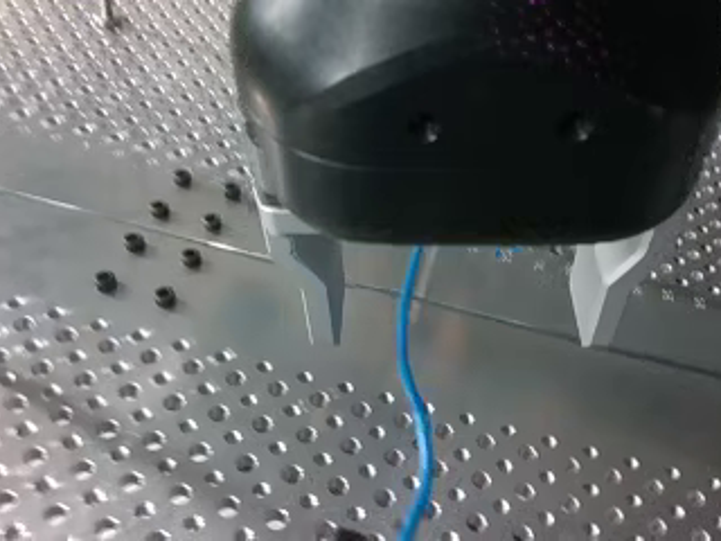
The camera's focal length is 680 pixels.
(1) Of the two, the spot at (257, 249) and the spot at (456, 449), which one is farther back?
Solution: the spot at (257, 249)
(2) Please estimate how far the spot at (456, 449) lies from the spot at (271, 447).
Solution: 82 mm
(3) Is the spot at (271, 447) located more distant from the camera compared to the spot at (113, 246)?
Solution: nope
